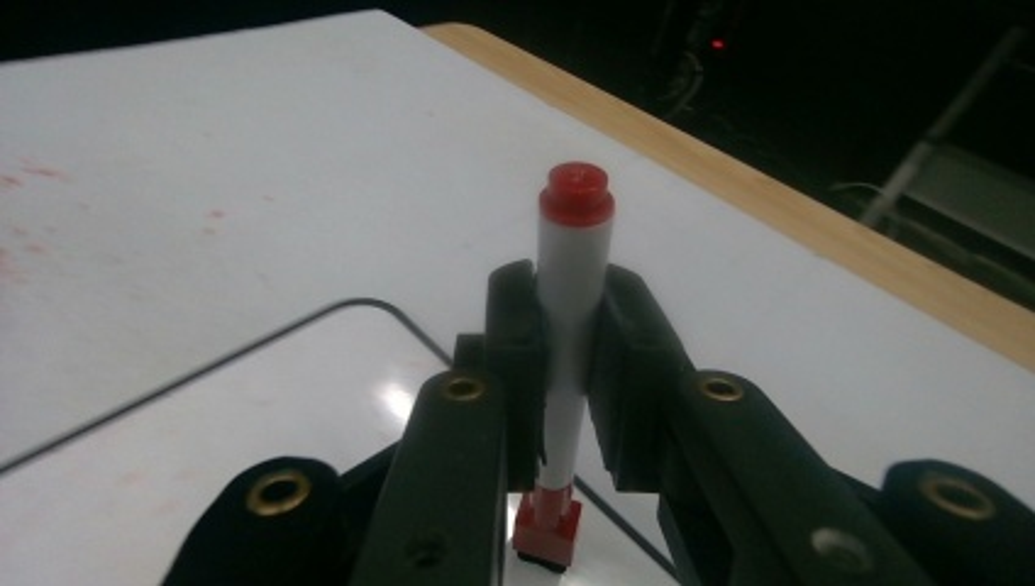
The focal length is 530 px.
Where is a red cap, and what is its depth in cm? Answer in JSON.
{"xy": [579, 198], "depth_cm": 7.8}
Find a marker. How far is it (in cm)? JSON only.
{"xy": [567, 330], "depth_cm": 9.1}
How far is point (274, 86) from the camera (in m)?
0.33
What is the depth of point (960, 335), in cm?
26.0
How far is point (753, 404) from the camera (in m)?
0.07
